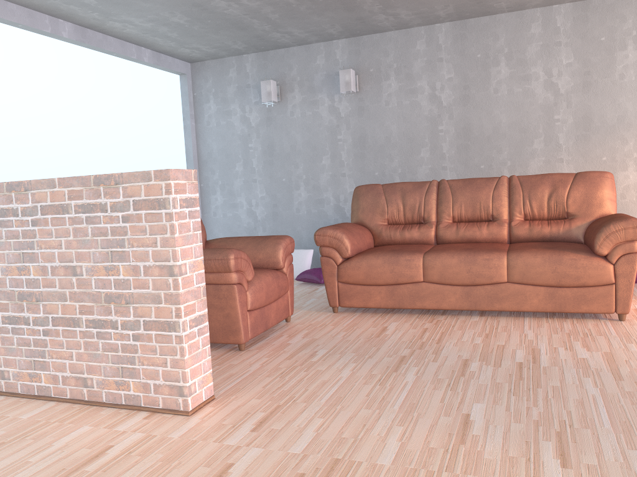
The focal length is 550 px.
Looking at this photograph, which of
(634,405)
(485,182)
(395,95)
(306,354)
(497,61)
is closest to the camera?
(634,405)

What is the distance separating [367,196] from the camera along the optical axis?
4741mm

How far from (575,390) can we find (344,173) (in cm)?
378

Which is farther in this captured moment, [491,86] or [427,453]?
[491,86]

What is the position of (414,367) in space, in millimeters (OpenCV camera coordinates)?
(491, 663, 2821)

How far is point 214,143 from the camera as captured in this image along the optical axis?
20.8ft

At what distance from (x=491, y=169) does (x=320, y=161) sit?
5.77 feet

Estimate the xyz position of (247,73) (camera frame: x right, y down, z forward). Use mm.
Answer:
(-781, -1827, 6103)

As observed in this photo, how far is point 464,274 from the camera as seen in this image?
3.75 metres

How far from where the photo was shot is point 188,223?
2.39 metres

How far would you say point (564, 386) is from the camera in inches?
97.0

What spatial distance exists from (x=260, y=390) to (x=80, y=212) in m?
1.17

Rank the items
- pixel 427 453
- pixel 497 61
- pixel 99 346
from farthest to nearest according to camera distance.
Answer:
1. pixel 497 61
2. pixel 99 346
3. pixel 427 453

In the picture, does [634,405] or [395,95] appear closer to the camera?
[634,405]

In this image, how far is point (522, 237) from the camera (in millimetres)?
4170

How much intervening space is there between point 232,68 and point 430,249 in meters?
3.37

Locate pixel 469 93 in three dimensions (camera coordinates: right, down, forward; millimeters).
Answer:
(1455, -1395, 5298)

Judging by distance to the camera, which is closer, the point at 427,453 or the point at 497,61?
the point at 427,453

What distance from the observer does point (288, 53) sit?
5910 mm

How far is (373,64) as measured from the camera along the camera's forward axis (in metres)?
5.60

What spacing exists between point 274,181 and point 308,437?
14.0 ft

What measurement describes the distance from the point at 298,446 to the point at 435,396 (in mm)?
714

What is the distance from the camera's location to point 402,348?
3.18 m
